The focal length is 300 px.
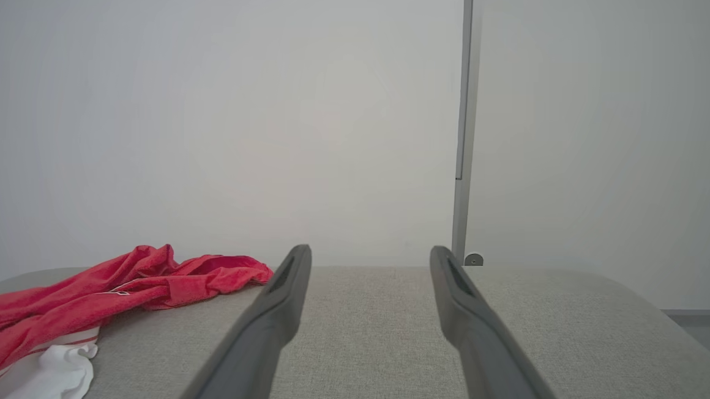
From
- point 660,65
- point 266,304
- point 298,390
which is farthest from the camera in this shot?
point 660,65

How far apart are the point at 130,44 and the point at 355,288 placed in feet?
1.972

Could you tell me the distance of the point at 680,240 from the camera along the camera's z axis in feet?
1.970

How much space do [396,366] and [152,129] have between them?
63.4 cm

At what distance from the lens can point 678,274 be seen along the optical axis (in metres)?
0.639

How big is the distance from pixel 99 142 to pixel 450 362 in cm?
76.9

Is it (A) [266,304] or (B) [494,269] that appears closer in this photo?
(A) [266,304]

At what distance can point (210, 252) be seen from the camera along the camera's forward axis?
71.1cm

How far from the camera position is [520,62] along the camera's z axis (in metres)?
0.517

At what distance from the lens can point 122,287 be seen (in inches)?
14.56

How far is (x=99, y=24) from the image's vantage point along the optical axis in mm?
546

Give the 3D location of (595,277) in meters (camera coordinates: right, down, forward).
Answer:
(0.358, 0.117, 0.424)

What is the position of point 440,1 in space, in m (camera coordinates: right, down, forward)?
(0.141, -0.325, 0.483)

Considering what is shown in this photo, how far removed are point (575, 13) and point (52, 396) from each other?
2.772ft

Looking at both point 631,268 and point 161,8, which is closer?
point 161,8

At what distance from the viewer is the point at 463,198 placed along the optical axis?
629 mm

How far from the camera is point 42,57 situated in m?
0.570
